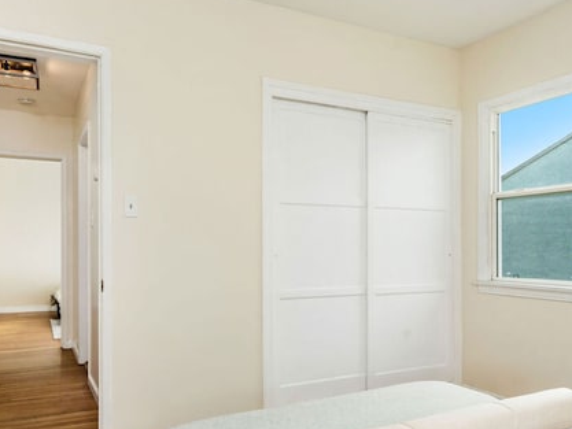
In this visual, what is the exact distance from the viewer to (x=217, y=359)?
271 centimetres

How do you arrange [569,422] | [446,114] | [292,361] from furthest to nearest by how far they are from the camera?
[446,114] > [292,361] > [569,422]

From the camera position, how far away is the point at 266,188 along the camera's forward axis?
2924 millimetres

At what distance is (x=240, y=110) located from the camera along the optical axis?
2.86 meters

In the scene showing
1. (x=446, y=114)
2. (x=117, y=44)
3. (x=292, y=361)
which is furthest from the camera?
(x=446, y=114)

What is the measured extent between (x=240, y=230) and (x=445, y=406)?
1.47 m

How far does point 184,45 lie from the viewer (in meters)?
2.70

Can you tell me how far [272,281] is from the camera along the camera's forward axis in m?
2.94

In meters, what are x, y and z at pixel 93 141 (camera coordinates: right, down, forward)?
(-1.46, -0.55, 3.46)

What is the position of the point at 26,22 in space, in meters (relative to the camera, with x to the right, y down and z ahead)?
(-1.30, -0.96, 2.28)

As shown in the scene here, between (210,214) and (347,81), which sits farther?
(347,81)

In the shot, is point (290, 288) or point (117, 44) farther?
point (290, 288)

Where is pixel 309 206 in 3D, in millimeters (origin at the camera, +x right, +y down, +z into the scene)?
(151, -53, 3144)

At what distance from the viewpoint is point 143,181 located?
254 cm

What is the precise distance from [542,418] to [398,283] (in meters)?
1.92

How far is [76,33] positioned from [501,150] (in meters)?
2.95

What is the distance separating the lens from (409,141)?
3548mm

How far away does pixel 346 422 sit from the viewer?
1748mm

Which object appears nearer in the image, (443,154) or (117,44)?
(117,44)

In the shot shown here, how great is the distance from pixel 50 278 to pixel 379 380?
5966mm

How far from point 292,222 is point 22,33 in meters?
1.84

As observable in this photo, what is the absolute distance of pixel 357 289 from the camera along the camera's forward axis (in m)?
3.31

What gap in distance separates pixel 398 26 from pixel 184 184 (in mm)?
1907
